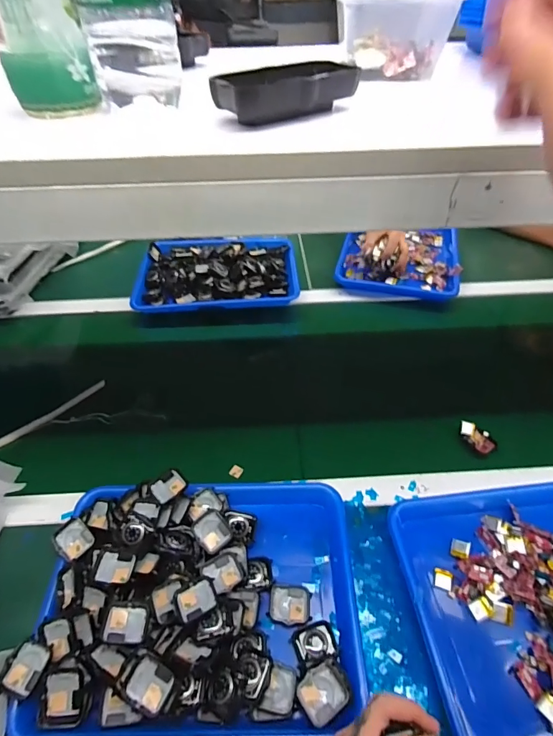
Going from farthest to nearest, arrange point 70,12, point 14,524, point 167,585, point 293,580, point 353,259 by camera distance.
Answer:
point 353,259, point 14,524, point 293,580, point 167,585, point 70,12

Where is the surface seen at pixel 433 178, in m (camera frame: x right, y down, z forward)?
(0.109, -0.131, 0.284)

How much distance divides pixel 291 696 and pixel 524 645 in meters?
0.243

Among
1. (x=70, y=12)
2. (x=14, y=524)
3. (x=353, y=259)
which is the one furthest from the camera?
(x=353, y=259)

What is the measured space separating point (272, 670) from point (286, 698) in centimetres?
2.5

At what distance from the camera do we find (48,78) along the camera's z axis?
0.290 meters

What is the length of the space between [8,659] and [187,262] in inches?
27.23

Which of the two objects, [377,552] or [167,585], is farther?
[377,552]

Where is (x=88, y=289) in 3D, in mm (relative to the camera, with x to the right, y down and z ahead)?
(-439, -183, 944)

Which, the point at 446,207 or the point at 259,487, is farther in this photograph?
the point at 259,487

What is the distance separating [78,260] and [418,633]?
0.970 metres

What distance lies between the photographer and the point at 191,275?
0.823 meters

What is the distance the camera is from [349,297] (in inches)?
32.43

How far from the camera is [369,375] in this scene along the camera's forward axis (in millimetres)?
736

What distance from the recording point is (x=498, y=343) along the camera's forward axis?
2.227 feet

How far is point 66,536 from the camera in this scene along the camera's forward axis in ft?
1.530

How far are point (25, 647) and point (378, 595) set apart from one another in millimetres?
367

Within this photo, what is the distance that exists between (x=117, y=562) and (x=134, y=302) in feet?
1.616

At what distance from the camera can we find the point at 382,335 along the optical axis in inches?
28.98

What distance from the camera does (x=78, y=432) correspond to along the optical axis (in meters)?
0.617

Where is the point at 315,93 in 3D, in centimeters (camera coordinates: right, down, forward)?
(2.8, -19.5, 28.9)

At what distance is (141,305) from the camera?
0.784m

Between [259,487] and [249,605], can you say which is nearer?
[249,605]
